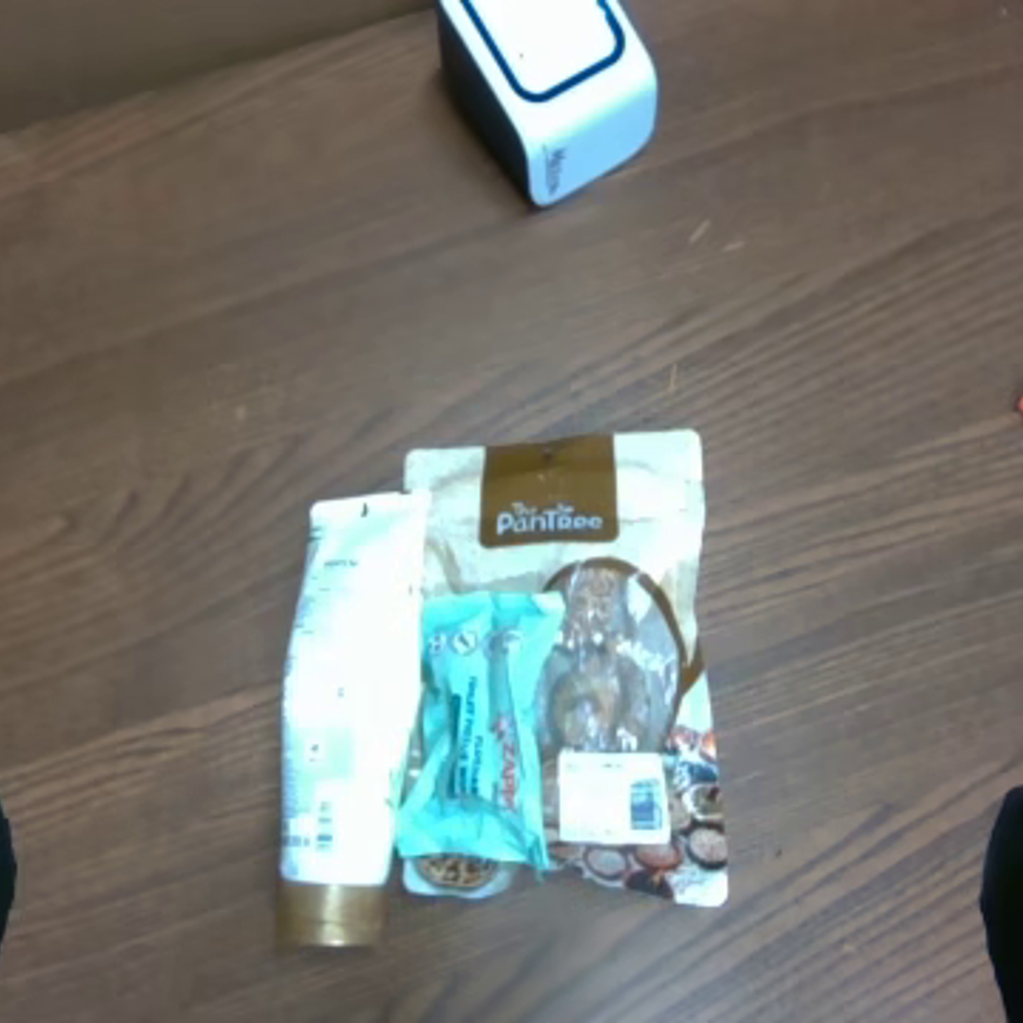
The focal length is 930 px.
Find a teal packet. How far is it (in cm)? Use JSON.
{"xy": [470, 814], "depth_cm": 42.1}
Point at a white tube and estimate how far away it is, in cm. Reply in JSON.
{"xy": [350, 666], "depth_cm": 44.6}
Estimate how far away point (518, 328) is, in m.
0.534
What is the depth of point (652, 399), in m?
0.521
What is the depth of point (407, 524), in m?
0.470
